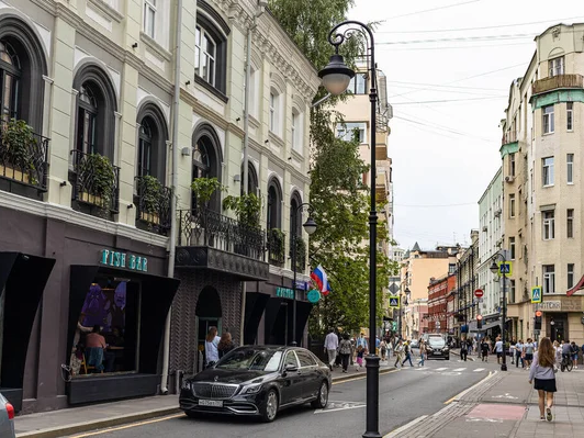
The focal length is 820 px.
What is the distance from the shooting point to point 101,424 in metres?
13.9

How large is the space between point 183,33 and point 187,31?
235mm

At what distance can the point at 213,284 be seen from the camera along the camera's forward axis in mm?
22942

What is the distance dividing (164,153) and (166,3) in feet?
12.5

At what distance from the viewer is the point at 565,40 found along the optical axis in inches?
2145

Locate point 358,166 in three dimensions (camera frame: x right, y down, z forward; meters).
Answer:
(2.98, -2.36, 36.83)

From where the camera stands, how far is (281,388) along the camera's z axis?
1589 centimetres

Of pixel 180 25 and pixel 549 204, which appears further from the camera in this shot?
pixel 549 204

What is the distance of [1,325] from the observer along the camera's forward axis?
14.5m

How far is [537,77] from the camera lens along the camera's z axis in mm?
56936

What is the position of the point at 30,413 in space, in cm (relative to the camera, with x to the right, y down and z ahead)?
(-467, 347, 1463)

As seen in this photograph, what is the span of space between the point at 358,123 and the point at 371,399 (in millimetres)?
53152

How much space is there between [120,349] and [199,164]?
6172 mm

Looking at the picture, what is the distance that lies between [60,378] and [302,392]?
192 inches

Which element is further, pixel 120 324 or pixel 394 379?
pixel 394 379

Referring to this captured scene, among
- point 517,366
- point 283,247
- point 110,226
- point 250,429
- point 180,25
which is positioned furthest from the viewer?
point 517,366

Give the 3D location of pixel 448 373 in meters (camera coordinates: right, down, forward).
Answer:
(6.81, 6.74, 35.82)

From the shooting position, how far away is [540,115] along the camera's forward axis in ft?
182

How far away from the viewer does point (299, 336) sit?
31361 mm

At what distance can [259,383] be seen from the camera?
50.0ft

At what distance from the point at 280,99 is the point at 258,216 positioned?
20.9 feet

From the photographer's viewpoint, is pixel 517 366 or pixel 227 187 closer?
pixel 227 187

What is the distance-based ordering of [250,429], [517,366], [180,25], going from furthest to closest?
[517,366], [180,25], [250,429]
